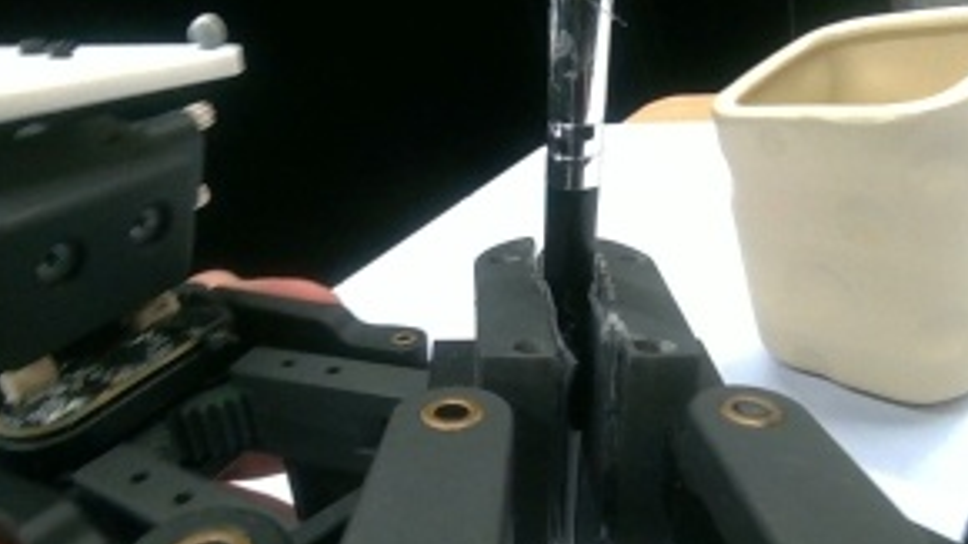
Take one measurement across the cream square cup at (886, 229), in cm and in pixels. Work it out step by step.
Real size ≈ 13.1 cm
Edge pixels: (886, 15), (886, 395)
Size in the image = 395 - 15 = 380 px
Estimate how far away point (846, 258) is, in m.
0.221
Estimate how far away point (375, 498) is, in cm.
6.0
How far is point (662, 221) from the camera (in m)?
0.417
